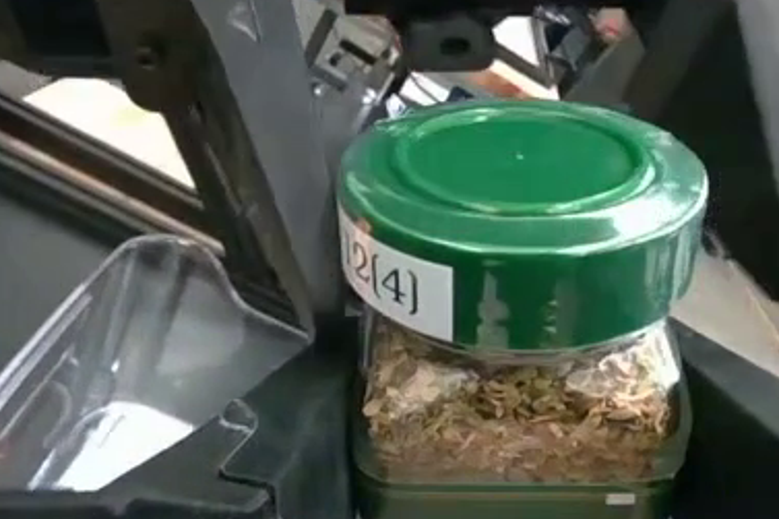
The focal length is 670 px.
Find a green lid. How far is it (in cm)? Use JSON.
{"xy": [523, 203], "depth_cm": 7.2}
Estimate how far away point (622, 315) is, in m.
0.070
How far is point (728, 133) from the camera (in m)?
0.119
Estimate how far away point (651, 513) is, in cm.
8.0
